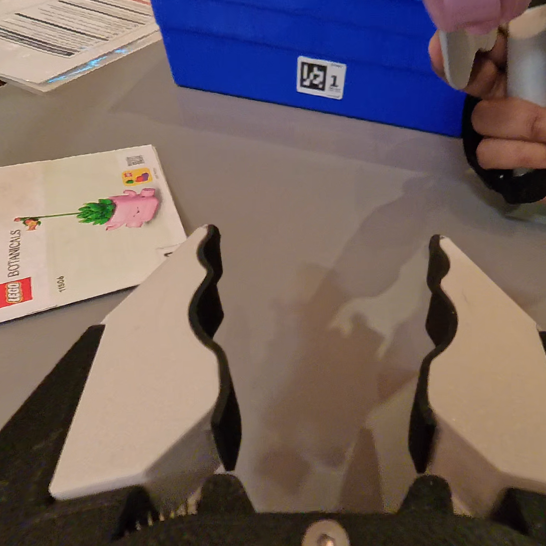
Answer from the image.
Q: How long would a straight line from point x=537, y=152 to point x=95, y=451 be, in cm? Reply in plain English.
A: From point x=537, y=152 to point x=95, y=451 it is 24 centimeters.
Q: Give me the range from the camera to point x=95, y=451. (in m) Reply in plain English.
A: Relative to the camera, point x=95, y=451 sits at a depth of 0.07 meters.
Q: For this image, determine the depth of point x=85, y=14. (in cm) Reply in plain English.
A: From where the picture was taken, point x=85, y=14 is about 49 centimeters away.
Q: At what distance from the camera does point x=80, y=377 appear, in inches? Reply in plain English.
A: Point x=80, y=377 is at a depth of 3 inches.
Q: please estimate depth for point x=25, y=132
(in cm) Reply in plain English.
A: Relative to the camera, point x=25, y=132 sits at a depth of 33 centimeters.
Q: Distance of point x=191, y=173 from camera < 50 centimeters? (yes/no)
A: yes
